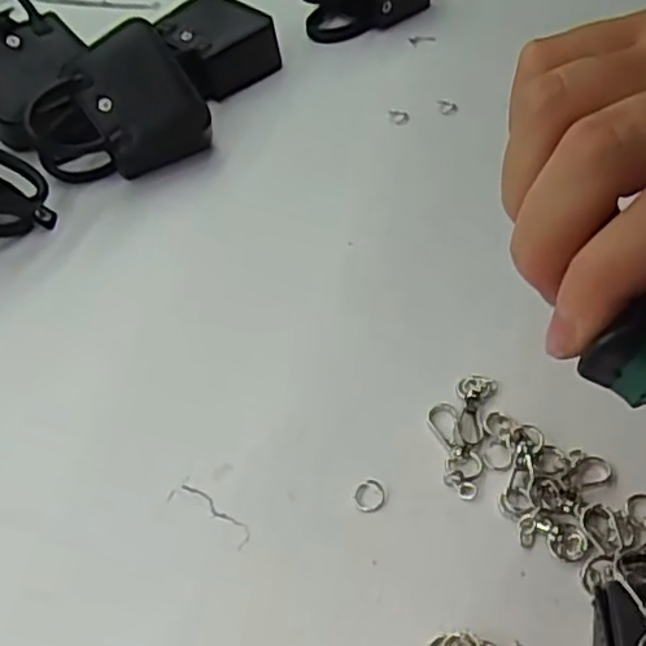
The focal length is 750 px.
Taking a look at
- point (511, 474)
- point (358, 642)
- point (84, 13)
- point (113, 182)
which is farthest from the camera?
point (84, 13)

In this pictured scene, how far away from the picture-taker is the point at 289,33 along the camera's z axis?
1.795ft

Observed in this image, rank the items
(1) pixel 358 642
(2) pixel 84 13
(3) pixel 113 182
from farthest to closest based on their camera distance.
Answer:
(2) pixel 84 13 > (3) pixel 113 182 > (1) pixel 358 642

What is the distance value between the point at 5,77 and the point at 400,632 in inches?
15.93

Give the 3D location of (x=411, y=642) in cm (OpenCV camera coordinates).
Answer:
(3.3, 11.7, 27.1)

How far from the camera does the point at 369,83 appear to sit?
1.650ft

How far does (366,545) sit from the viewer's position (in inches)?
11.68

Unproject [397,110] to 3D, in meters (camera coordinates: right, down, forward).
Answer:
(0.050, -0.137, 0.488)

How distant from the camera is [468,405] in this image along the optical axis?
32.8 centimetres

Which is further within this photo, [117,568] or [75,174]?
[75,174]

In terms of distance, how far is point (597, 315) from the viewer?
152 millimetres

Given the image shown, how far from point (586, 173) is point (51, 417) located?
301 mm

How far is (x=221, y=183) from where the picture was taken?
0.486m

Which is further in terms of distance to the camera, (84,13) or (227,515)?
(84,13)

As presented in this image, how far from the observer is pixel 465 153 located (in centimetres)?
48.6

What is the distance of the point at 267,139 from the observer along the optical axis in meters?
0.481

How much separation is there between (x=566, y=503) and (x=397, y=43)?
0.381 m

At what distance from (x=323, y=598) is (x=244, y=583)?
3.2cm

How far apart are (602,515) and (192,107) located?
31.9 centimetres

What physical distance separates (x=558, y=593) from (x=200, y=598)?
0.136 m

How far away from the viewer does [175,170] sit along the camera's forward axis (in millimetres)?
480

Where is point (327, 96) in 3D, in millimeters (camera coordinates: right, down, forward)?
(5, -144, 489)

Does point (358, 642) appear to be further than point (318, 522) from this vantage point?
No
